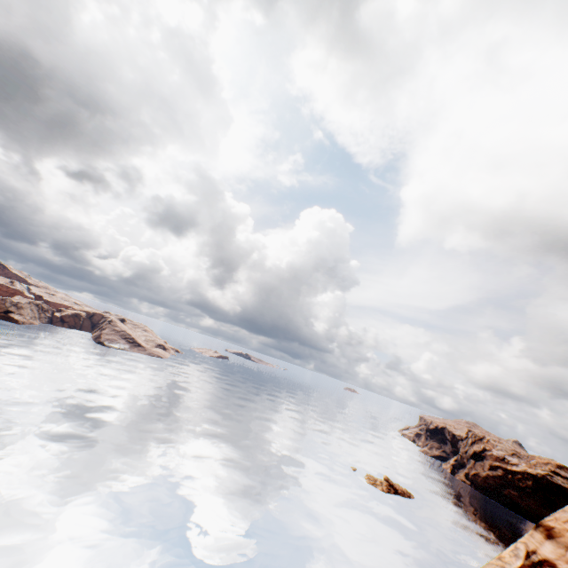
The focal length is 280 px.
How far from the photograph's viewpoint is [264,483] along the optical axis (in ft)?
152

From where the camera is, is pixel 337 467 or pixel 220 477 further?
pixel 337 467

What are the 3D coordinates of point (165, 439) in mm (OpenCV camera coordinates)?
(-20964, 27559, 50250)

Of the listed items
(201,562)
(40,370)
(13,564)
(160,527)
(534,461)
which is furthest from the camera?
(534,461)

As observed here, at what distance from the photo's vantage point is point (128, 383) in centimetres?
7538

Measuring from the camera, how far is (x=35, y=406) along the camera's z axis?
4712 cm

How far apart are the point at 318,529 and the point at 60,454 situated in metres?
35.3

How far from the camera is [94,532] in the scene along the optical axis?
87.4 feet

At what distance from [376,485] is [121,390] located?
61.6m

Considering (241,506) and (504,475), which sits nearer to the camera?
(241,506)

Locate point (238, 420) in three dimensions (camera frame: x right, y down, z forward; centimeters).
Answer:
(-1209, 3604, 7512)

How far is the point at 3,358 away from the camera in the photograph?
6369 centimetres

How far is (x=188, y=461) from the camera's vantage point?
4512 cm

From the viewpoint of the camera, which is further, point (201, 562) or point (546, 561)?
point (546, 561)

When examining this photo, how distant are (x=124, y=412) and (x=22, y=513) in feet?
103

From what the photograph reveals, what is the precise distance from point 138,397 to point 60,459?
33.3 metres

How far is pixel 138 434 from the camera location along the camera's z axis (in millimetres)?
48969

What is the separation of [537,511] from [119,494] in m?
93.0

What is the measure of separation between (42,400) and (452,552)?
7180cm

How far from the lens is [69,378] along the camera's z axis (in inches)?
2562

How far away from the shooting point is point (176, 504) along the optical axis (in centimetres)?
3422

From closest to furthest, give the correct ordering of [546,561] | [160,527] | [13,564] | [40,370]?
[13,564] < [160,527] < [546,561] < [40,370]

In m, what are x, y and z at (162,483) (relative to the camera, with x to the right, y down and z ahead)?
(-16.01, 26.33, 37.53)
